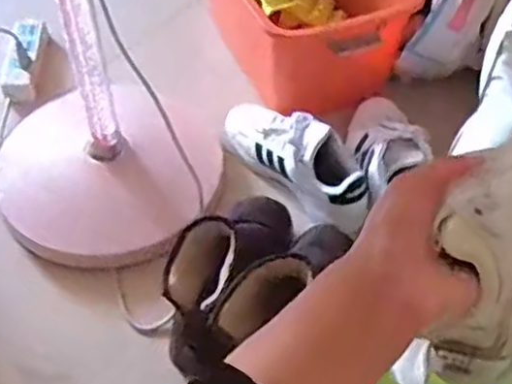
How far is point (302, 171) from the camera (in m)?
0.98
